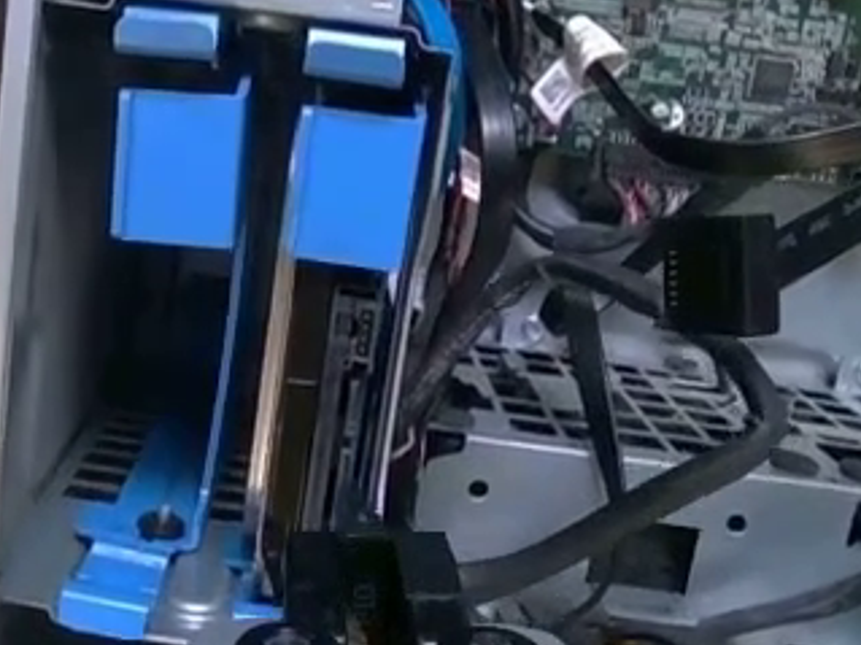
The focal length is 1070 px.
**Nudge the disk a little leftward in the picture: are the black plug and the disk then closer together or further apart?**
further apart

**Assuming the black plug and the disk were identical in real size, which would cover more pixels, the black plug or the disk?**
the black plug

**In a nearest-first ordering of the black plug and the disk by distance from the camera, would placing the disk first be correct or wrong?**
wrong

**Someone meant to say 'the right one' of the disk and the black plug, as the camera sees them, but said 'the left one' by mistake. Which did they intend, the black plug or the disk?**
the black plug

